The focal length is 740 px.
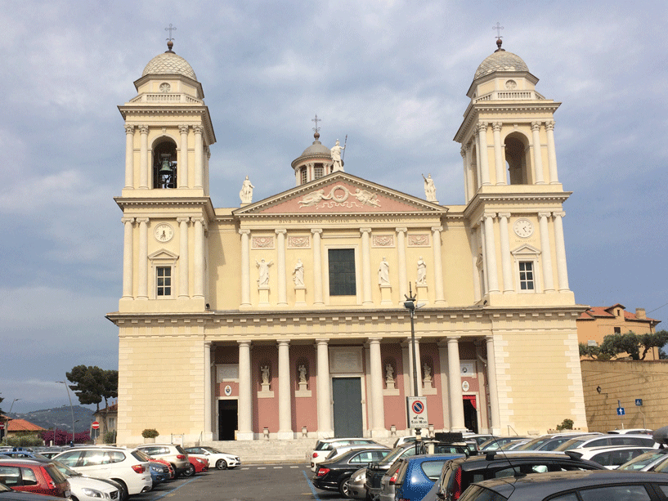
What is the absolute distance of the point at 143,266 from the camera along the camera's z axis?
4079 cm

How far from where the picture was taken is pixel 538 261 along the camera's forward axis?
140ft

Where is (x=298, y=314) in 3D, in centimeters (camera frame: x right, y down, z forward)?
(-201, 356, 4140)

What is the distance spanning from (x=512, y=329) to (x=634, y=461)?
27.8 meters

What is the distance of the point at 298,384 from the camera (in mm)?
43426

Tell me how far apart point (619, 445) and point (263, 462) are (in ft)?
73.0

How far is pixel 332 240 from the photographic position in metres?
44.3

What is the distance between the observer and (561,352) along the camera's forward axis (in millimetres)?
41464

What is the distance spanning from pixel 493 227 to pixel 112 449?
90.8 ft

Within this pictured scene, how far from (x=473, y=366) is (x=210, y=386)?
1546cm

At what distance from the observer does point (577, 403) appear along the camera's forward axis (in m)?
40.7

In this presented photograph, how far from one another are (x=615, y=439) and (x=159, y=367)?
86.6ft

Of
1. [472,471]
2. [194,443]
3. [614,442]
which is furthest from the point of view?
[194,443]

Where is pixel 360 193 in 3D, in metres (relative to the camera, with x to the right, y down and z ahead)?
(1.57, -3.45, 44.76)

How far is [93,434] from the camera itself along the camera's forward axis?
5823 centimetres

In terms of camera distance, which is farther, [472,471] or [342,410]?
[342,410]

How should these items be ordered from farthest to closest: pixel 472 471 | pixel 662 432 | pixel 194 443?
pixel 194 443 > pixel 662 432 > pixel 472 471

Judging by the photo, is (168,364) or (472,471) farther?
(168,364)

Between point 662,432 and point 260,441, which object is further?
point 260,441

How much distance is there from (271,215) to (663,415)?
23.5 meters

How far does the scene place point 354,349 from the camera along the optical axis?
44026mm

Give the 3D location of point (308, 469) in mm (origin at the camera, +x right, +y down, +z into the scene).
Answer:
(-1091, 9397, 31809)

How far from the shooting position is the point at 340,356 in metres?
43.9
